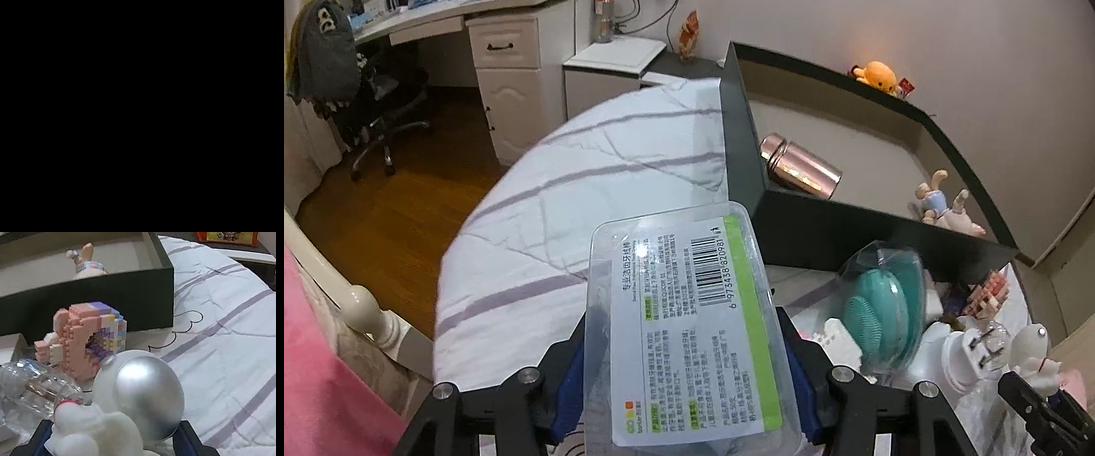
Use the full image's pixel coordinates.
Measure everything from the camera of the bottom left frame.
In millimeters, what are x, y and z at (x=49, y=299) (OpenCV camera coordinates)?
(-65, -35, 166)

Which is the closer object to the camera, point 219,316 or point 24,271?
point 219,316

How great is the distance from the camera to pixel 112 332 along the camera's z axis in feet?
0.502

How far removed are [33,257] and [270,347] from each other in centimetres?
35.8

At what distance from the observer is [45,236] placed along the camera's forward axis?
334 mm

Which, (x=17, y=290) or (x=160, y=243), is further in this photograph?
(x=17, y=290)

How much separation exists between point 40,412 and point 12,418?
32mm

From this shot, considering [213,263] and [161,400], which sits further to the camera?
[213,263]

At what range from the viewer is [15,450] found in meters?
0.076

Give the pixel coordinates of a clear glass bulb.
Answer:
(38, 386)

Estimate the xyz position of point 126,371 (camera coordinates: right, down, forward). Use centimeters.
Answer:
(-0.5, 1.2, 9.9)

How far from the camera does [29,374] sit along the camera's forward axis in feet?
0.444

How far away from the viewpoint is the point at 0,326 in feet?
0.581

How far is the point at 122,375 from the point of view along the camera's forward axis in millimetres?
98

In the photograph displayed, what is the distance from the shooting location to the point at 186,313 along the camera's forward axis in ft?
0.682

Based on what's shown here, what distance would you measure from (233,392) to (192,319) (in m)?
0.079

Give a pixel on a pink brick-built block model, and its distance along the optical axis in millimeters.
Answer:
(87, 338), 142 millimeters

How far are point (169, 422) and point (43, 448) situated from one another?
5.5cm

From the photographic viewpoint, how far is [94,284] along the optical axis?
0.162m
